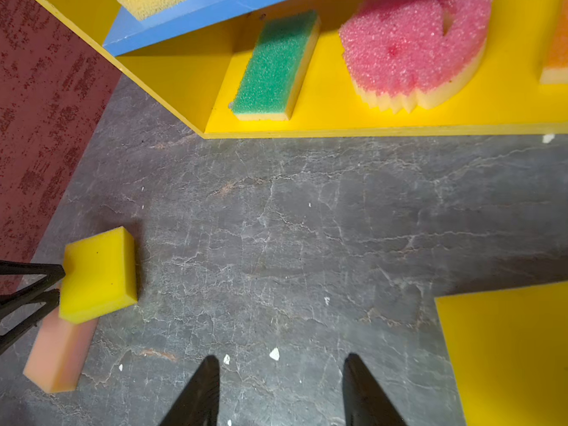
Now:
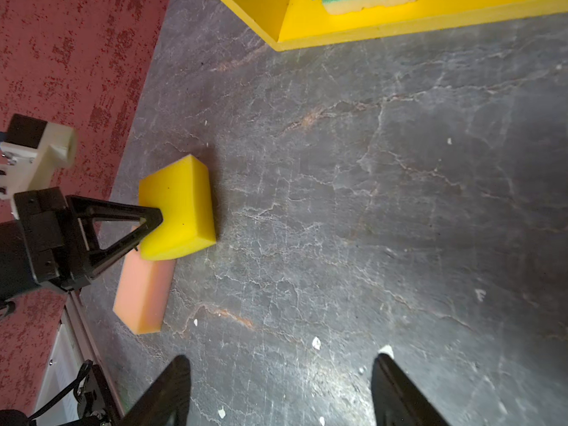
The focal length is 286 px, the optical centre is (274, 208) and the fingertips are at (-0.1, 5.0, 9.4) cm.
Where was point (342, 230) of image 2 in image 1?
[246, 268]
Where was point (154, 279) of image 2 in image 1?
[74, 335]
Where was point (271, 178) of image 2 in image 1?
[196, 232]
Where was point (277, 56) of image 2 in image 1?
[204, 142]
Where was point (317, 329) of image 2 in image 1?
[227, 347]
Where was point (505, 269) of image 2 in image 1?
[339, 282]
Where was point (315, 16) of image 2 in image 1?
[230, 119]
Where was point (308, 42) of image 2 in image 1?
[226, 135]
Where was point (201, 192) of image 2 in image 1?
[129, 256]
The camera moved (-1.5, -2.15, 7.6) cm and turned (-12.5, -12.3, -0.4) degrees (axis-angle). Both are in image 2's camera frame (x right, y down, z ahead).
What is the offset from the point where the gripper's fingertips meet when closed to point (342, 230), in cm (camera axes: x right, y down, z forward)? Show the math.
Match in image 1: (246, 268)
Lens distortion: small
Corrected for the turn = (246, 268) rotated by (12.5, 12.3, 0.4) degrees = (308, 205)
Shift in x = 308 - 342 = -34 px
Pixels from centre = 308 - 274 = 34 px
Depth = (focal length * move right - pixels from centre * move ahead) / shift = (286 * (-1.5) - 34 * 7.6) / (-34) = (-429 - 258.4) / (-34) = -687.4 / (-34) = 20.2 cm
Right of the camera ~ 4.8 cm
Down from the camera ~ 1.4 cm
Offset = (right, down, depth) - fingertips = (4.8, 1.4, 20.2) - (-0.1, 5.0, 9.4) = (4.9, -3.6, 10.8) cm
Between the fingers? no
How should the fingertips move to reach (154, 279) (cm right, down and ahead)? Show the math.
Match in image 1: (74, 335)
Lens distortion: small, but non-square pixels can throw off triangulation
Depth by eye ~ 32.3 cm
Right of the camera ~ -13.6 cm
Down from the camera ~ 7.5 cm
Offset = (right, down, depth) - fingertips = (-13.6, 7.5, 32.3) - (-0.1, 5.0, 9.4) = (-13.5, 2.5, 22.9) cm
Between the fingers? no
